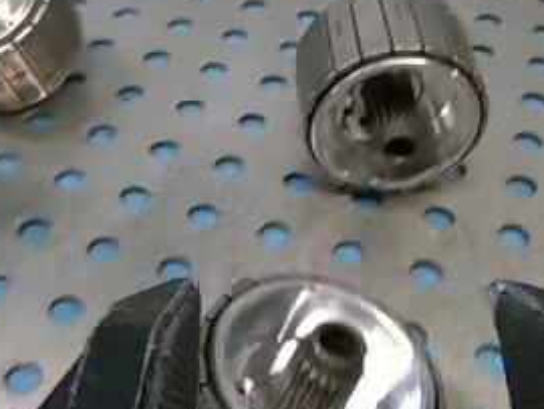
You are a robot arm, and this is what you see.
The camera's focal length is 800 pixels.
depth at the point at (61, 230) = 15.3 centimeters.
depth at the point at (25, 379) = 13.1 centimeters.
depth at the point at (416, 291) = 14.5 centimeters.
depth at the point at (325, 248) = 15.1 centimeters.
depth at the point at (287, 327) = 10.7 centimeters.
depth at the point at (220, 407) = 9.6 centimeters.
